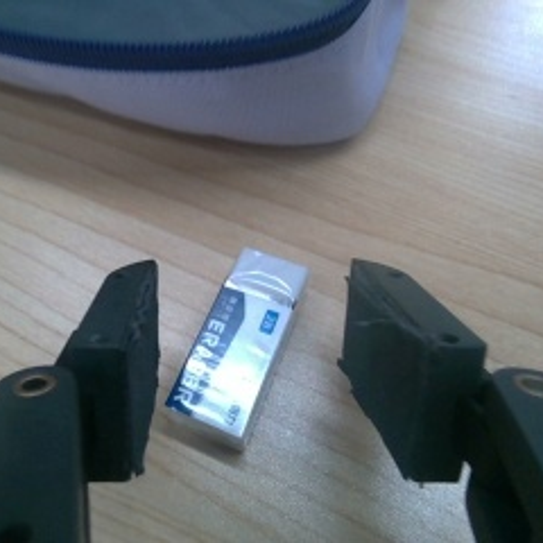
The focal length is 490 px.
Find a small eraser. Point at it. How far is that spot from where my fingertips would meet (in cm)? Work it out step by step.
Where the fingertips would meet: pixel (250, 299), depth ≈ 11.2 cm
Small eraser: pixel (220, 385), depth ≈ 10.2 cm
Forward = object depth - fingertip depth = 10.2 - 11.2 = -1.0 cm
Right of the fingertips ≈ -0.7 cm
Down from the fingertips ≈ 1.7 cm
Total distance = sqrt(forward^2 + right^2 + down^2) = sqrt((-1.0)^2 + (-0.7)^2 + 1.7^2) = 2.1 cm
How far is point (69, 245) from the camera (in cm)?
13.7
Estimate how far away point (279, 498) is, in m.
0.100
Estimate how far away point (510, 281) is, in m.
0.122
